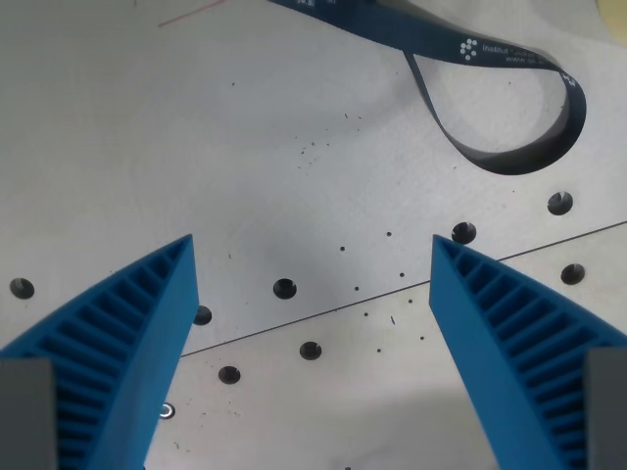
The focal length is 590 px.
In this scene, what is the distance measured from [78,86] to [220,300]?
182 mm

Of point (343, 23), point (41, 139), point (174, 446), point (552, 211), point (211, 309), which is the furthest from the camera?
point (174, 446)

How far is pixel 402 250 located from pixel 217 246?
5.44 inches

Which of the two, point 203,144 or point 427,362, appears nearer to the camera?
point 203,144

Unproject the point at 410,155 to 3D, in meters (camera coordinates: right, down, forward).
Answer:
(0.066, -0.060, 0.415)

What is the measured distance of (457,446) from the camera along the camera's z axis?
1.732ft

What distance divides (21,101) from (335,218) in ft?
0.738

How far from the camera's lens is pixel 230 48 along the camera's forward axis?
0.381 metres

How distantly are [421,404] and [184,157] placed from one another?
0.285 meters

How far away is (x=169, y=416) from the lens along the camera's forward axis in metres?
0.506

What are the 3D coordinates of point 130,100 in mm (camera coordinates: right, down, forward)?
(-123, -93, 394)

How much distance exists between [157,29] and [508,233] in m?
0.282

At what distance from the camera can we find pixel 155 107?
1.299 feet

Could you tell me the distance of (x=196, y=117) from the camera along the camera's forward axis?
0.399 meters

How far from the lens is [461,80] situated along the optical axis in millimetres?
394

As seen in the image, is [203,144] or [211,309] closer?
[203,144]

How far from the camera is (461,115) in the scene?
40.4 centimetres

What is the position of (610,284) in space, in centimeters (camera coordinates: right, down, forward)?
(22.8, 3.4, 46.4)

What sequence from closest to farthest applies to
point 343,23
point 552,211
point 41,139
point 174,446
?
point 343,23, point 41,139, point 552,211, point 174,446

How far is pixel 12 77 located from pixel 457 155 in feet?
0.984

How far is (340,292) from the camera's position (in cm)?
46.0

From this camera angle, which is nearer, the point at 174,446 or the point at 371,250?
the point at 371,250

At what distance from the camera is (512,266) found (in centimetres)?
45.5
